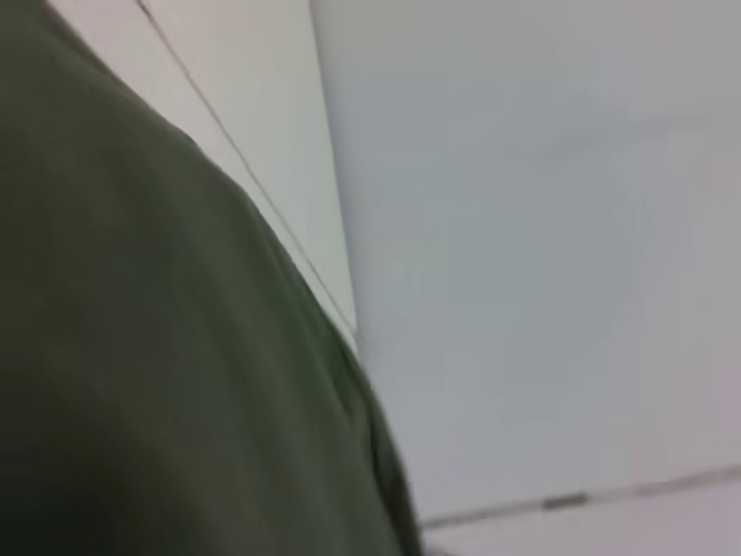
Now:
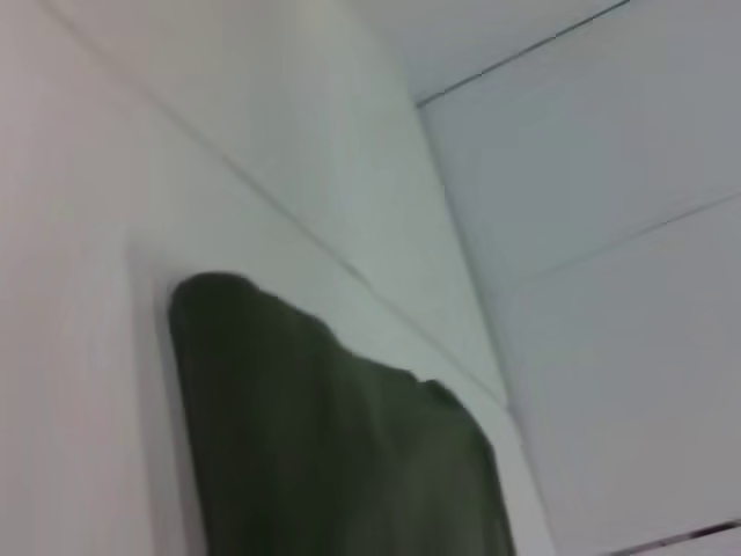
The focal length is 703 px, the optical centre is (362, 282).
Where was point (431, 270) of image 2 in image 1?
[288, 123]
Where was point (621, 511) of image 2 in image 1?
[466, 457]
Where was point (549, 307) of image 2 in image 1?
[423, 217]
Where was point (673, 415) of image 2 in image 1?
[544, 353]
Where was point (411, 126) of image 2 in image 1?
out of view
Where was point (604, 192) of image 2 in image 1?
[508, 97]
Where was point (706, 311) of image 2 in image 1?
[600, 240]
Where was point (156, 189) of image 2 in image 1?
out of view
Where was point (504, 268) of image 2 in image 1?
[379, 167]
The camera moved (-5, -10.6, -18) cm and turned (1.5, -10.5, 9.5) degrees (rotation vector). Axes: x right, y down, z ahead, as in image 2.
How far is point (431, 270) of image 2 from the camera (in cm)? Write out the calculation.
Match in image 1: (288, 123)
Lens distortion: small
With the camera's turn undone = (288, 123) rotated by (-1.5, 10.5, -9.5) degrees = (393, 147)
Parallax in y = 147 - 270 = -123 px
Pixels from centre = 147 - 282 = -135 px
Depth = (focal length * move down - pixels from centre * move ahead) / parallax = (703 * (-10.6) - (-135) * (-18)) / (-123) = (-7451.8 - 2430) / (-123) = -9881.8 / (-123) = 80.3 cm
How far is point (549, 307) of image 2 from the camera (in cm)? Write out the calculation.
Match in image 1: (423, 217)
Lens distortion: small
With the camera's turn undone = (423, 217) rotated by (-1.5, 10.5, -9.5) degrees = (545, 213)
Parallax in y = 213 - 307 = -94 px
Pixels from centre = 213 - 282 = -69 px
Depth = (focal length * move down - pixels from centre * move ahead) / parallax = (703 * (-10.6) - (-69) * (-18)) / (-94) = (-7451.8 - 1242) / (-94) = -8693.8 / (-94) = 92.5 cm
